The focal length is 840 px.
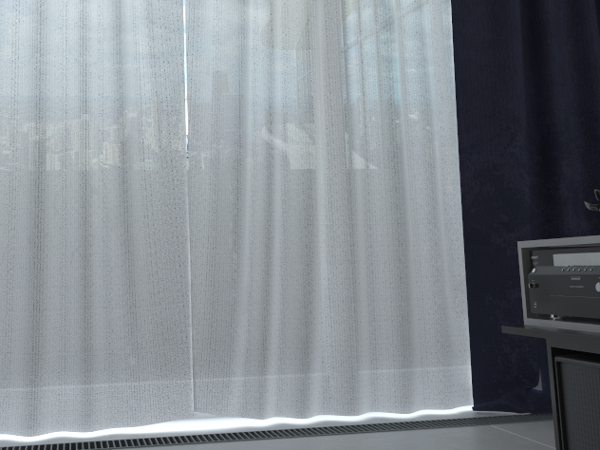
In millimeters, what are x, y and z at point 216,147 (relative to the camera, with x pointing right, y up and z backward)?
(-261, 242, -2621)

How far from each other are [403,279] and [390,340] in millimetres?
193

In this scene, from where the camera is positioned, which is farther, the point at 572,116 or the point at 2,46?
the point at 572,116

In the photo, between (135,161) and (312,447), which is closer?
(312,447)

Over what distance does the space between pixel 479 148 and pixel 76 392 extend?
4.88 ft

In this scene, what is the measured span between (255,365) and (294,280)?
0.93 ft

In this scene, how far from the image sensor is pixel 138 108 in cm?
256

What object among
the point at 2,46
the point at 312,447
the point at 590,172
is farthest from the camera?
the point at 590,172

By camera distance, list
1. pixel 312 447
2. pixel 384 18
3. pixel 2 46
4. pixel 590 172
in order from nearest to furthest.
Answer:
pixel 312 447 < pixel 2 46 < pixel 384 18 < pixel 590 172

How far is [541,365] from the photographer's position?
2.87m

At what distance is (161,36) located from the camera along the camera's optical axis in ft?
8.42

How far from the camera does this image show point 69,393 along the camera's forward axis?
8.05 feet

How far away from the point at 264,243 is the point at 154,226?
0.34 metres

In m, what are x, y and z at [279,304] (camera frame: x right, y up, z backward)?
(-0.07, -0.24, -2.65)

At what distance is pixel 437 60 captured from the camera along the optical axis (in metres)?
2.84

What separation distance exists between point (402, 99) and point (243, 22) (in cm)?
60

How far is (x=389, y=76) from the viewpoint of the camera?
2713 mm

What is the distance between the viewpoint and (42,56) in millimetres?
2423

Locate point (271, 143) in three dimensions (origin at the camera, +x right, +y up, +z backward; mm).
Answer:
(-88, 254, -2625)

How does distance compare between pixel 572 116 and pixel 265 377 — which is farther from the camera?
pixel 572 116

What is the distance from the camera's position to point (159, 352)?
2516 millimetres

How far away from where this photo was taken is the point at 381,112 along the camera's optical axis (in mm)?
2731

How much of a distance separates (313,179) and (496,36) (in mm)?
820
